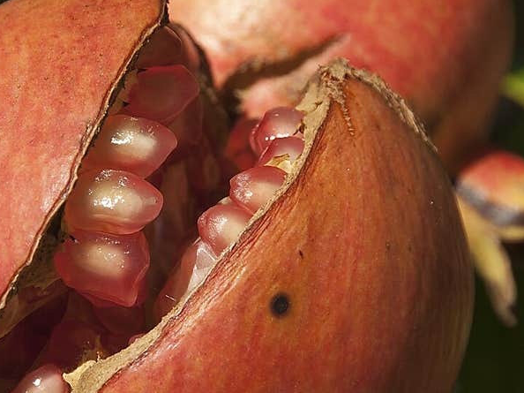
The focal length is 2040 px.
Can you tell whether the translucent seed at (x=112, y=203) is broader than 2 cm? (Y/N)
N
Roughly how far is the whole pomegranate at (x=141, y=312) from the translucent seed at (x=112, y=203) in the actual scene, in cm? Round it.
2 cm
